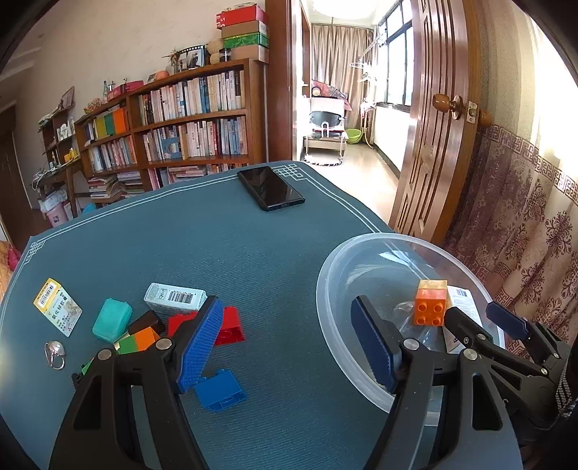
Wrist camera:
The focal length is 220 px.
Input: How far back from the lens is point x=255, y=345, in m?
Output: 0.183 meters.
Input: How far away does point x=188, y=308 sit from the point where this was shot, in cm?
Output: 18.5 centimeters.
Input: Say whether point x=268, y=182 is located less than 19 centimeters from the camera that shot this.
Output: No.
